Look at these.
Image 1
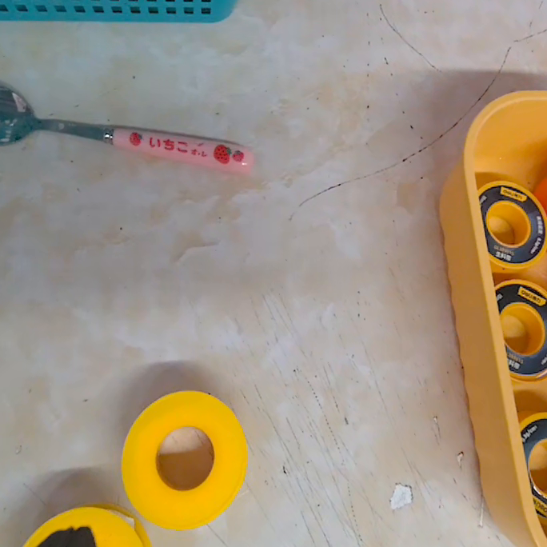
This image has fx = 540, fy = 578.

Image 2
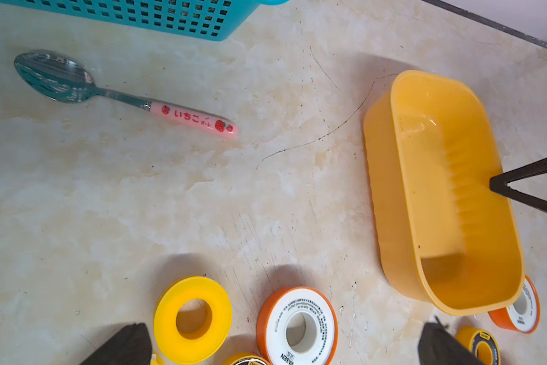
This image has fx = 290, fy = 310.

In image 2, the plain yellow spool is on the left.
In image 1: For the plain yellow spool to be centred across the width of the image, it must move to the right.
